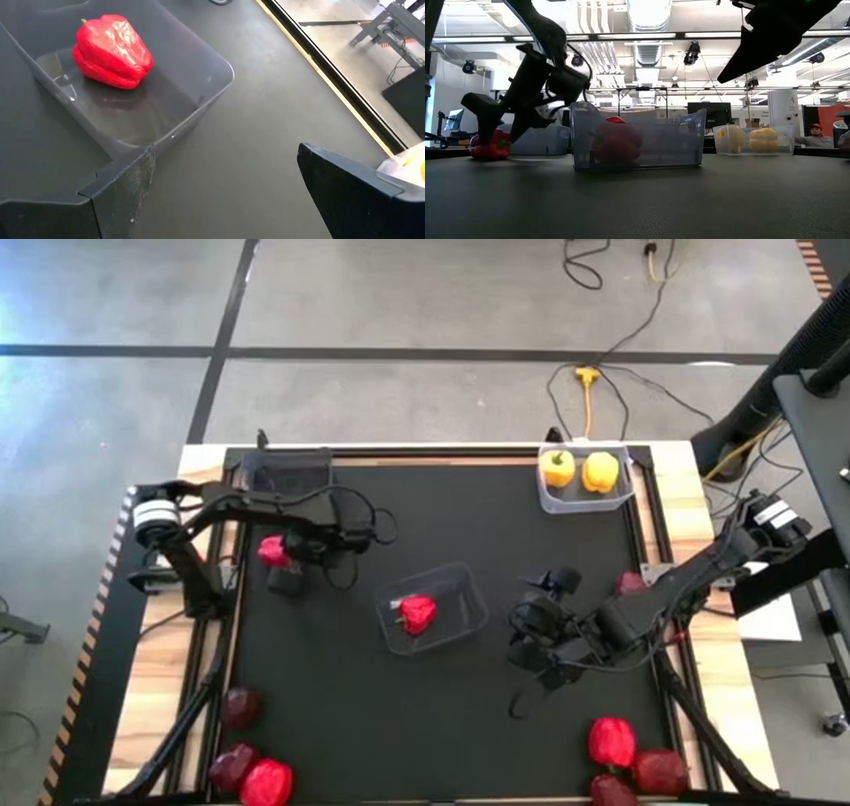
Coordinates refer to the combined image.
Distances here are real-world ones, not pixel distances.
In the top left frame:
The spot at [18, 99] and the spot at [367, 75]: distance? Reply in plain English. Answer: Taking depth into account, the spot at [18, 99] and the spot at [367, 75] are 273.2 centimetres apart.
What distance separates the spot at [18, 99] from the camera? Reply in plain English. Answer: The range from the camera to the spot at [18, 99] is 21.6 centimetres.
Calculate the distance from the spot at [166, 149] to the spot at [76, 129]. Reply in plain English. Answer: The direct distance between the spot at [166, 149] and the spot at [76, 129] works out to 9.3 centimetres.
